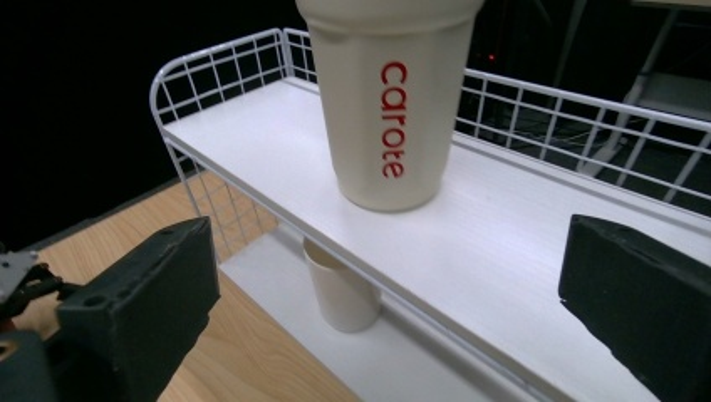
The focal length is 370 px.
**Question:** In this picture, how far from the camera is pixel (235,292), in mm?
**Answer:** It's 430 millimetres away.

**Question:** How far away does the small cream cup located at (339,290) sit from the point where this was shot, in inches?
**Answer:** It's roughly 12.6 inches from the lens.

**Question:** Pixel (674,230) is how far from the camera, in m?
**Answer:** The camera is 0.207 metres from pixel (674,230).

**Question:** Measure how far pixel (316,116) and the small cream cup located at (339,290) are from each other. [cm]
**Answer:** Roughly 15.8 centimetres.

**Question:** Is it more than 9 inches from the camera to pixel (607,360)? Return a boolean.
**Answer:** False

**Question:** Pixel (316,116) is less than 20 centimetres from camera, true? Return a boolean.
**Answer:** False

